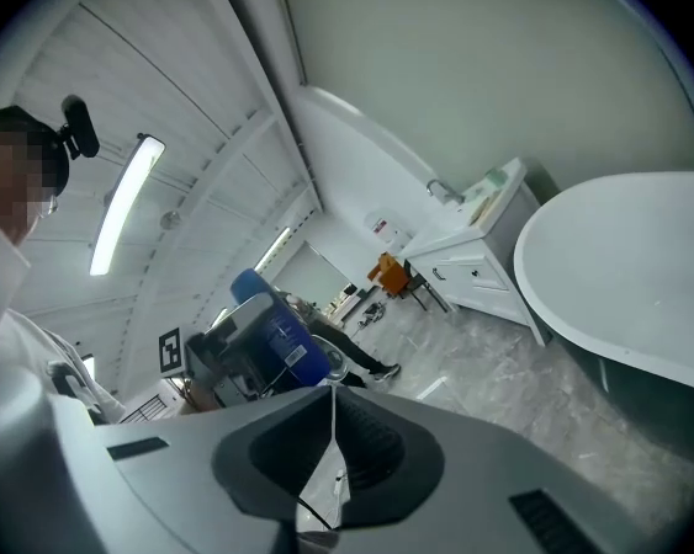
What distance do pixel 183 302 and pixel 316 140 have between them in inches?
138.83

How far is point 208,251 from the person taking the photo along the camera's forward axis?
104.88 inches

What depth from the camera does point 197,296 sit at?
316.2 centimetres

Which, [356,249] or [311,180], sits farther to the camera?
[356,249]

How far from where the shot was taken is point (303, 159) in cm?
283.2

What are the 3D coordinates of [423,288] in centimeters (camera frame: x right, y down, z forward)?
(116.5, 16.7, 274.6)

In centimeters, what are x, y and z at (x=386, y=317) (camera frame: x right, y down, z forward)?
(67.2, 67.3, 308.2)

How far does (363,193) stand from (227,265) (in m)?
3.025

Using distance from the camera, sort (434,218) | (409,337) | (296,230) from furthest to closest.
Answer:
(296,230) → (409,337) → (434,218)

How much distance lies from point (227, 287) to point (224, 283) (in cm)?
10.5

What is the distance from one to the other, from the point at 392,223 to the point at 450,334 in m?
1.604

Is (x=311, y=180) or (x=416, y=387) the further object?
(x=311, y=180)

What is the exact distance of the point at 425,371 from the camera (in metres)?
1.390

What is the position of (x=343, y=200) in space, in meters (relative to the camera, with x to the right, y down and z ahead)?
(-0.060, -1.439, 3.381)

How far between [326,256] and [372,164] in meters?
3.209

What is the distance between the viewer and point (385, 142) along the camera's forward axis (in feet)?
4.683

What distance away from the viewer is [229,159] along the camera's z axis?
63.40 inches

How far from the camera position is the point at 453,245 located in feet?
2.942

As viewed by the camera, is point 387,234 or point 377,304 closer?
point 387,234

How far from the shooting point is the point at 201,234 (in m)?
2.257

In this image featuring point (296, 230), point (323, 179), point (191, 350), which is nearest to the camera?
point (191, 350)

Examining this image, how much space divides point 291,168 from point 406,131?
2.401 meters

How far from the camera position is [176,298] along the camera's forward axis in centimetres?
254.7
